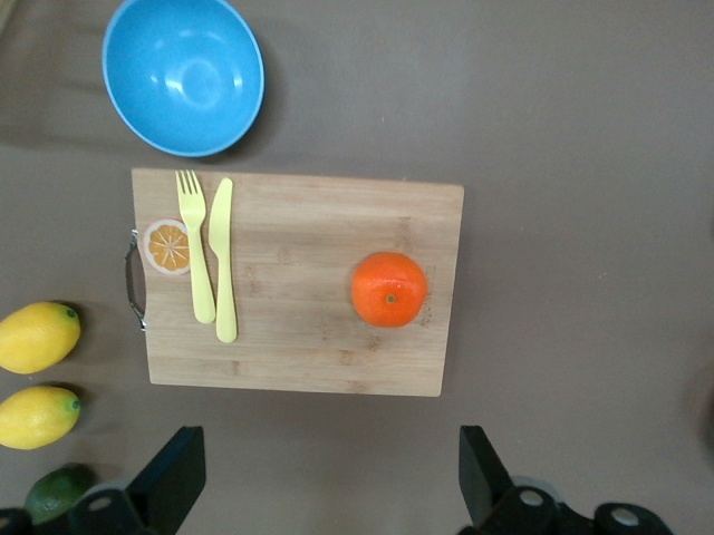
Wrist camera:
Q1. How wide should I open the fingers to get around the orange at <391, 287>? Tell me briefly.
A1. Around 7.0 cm across.

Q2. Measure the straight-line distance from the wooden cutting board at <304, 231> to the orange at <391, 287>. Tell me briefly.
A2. 10.9 cm

